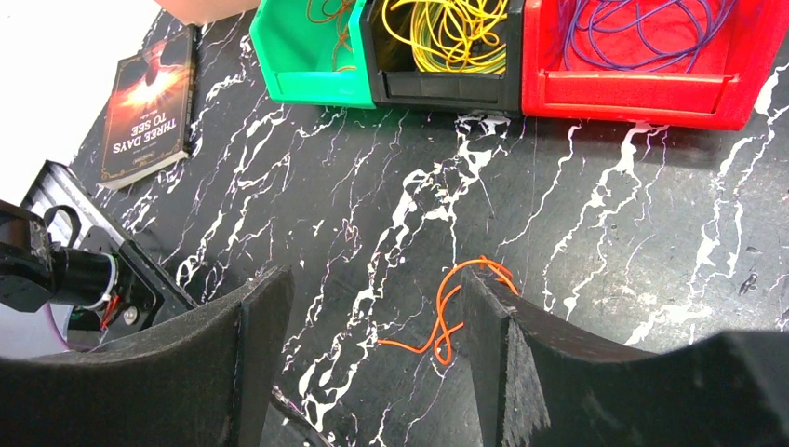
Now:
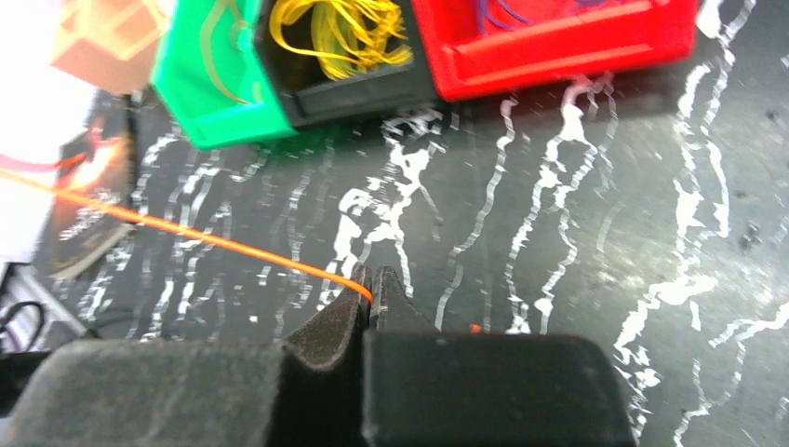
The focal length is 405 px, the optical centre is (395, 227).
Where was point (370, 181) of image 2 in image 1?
[436, 166]
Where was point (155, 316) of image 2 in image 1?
[203, 241]
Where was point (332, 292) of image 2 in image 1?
[382, 255]
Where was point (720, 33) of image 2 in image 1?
[769, 112]
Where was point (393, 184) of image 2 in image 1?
[456, 174]
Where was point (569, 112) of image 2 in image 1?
[626, 148]
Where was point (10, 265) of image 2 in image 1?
[47, 163]
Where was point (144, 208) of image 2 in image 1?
[199, 139]
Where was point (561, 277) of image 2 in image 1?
[588, 282]
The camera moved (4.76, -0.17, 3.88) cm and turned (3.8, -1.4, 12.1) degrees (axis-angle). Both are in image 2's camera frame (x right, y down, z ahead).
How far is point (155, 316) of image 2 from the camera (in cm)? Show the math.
Match in image 1: (203, 241)
Lens distortion: small
With the camera's turn undone = (203, 241) rotated by (-3.8, 1.4, -12.1) degrees = (223, 306)
Parallax in x = 223 - 155 = 68 px
Pixels from centre = 223 - 395 = -172 px
Depth = (focal length * move right - pixels from centre * move ahead) / parallax = (405 * 4.76 - (-172) * 3.88) / 68 = (1927.8 - (-667.36)) / 68 = 2595.16 / 68 = 38.2 cm
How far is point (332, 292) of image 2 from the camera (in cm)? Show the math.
Match in image 1: (382, 255)
Lens distortion: small
With the camera's turn undone = (382, 255) rotated by (-3.8, 1.4, -12.1) degrees = (401, 283)
Parallax in x = 401 - 332 = 69 px
Pixels from centre = 401 - 395 = 6 px
Depth = (focal length * move right - pixels from centre * move ahead) / parallax = (405 * 4.76 - 6 * 3.88) / 69 = (1927.8 - 23.28) / 69 = 1904.52 / 69 = 27.6 cm
